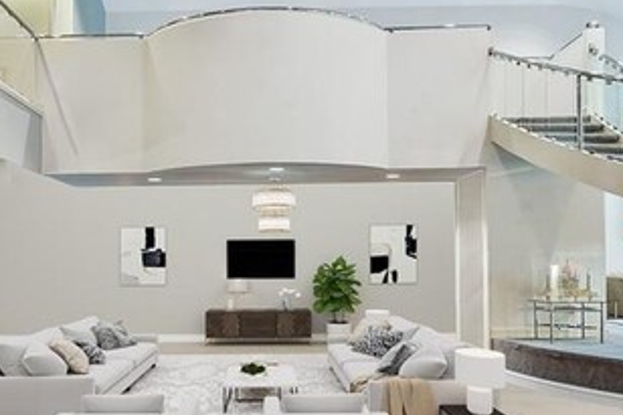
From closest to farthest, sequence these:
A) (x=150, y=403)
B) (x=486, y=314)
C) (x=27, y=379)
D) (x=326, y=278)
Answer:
1. (x=150, y=403)
2. (x=27, y=379)
3. (x=486, y=314)
4. (x=326, y=278)

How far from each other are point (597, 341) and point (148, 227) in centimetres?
800

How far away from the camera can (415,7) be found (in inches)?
563

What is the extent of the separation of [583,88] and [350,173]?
3.35 meters

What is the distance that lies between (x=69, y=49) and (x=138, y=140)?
1.78 metres

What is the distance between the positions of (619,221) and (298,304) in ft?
24.4

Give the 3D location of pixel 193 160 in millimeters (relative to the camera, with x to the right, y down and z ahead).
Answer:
(-1689, -629, 8605)

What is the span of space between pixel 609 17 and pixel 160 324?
1174 cm

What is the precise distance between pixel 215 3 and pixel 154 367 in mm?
8669

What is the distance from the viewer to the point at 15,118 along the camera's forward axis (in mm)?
8605

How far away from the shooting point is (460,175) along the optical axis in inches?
391

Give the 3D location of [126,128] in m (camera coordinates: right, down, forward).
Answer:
(-2.81, -1.16, 9.16)

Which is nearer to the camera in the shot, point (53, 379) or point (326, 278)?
point (53, 379)

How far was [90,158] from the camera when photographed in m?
9.17

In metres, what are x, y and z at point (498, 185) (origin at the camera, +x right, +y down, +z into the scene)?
(2.73, -0.28, 9.43)

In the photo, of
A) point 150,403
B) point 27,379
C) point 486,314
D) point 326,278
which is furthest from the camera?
point 326,278

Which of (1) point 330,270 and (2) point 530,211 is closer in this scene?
(2) point 530,211

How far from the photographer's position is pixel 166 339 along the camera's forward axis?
11574 mm

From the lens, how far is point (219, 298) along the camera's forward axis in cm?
1187

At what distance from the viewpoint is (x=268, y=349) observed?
35.5 feet

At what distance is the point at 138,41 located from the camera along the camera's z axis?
9282mm

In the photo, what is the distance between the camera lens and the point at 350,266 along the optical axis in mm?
11553

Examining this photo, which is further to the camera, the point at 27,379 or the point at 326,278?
the point at 326,278
